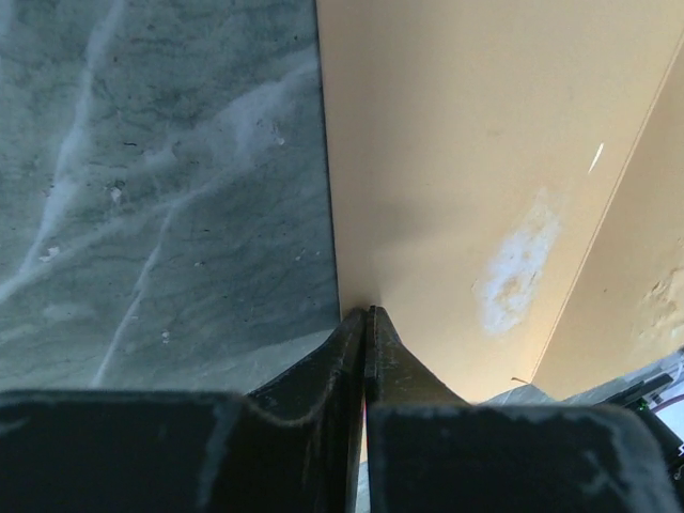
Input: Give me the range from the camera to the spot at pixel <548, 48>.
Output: 11.1 centimeters
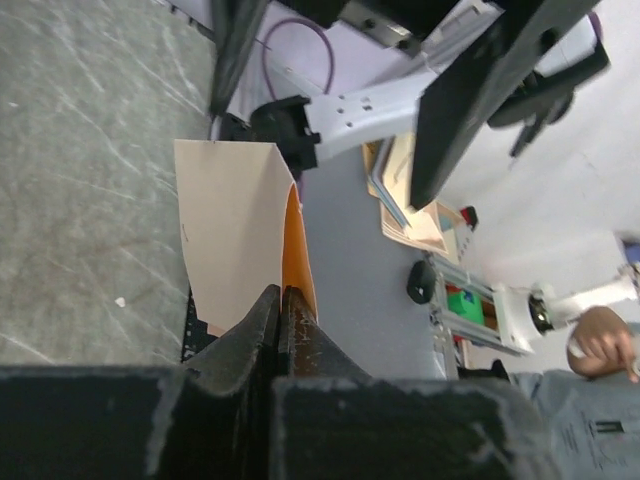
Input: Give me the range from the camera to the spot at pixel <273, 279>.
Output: 17.8 centimeters
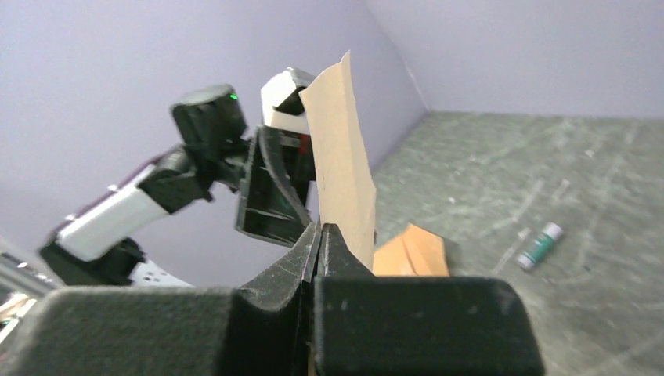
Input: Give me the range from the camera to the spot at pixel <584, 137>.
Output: 61.7 centimeters
